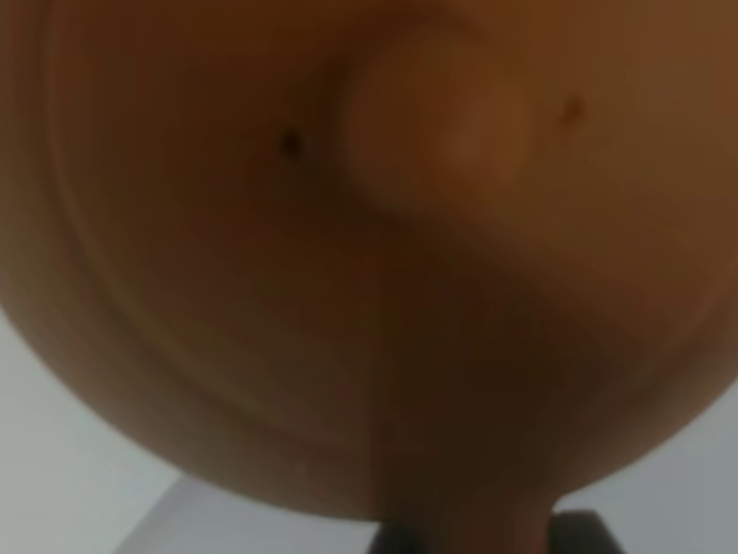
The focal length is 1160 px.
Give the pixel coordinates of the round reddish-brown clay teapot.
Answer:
(404, 155)

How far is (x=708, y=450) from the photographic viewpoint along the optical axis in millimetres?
415

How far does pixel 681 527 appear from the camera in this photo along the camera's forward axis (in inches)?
16.64

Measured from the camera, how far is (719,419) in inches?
16.28

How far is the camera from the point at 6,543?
347 millimetres

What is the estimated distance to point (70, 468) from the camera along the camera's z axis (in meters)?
0.340

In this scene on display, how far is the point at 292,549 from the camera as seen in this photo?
48.0 centimetres

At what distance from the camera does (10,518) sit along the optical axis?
13.22 inches
